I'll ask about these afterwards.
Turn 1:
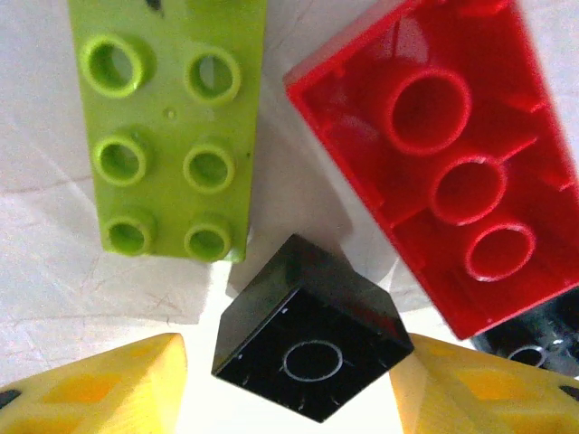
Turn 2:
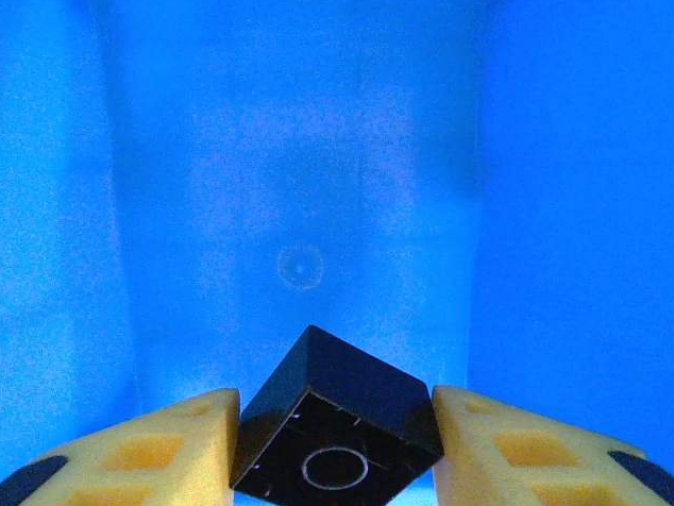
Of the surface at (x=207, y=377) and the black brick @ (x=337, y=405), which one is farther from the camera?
The surface at (x=207, y=377) is more distant.
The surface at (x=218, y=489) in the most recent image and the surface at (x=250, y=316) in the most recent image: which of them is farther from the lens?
The surface at (x=250, y=316) in the most recent image is more distant.
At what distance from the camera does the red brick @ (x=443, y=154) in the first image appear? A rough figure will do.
Close to 2 inches.
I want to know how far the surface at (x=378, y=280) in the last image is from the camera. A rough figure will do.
Somewhere near 6 inches.
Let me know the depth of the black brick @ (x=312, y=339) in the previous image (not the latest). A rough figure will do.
Estimated at 3 inches.
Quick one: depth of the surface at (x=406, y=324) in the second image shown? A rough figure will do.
Looks like 6 inches.
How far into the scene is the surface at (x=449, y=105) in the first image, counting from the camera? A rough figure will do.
It's about 2 inches away.
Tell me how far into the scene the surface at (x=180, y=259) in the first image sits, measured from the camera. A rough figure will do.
4 inches.
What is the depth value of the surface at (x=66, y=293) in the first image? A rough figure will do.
Looks like 4 inches.
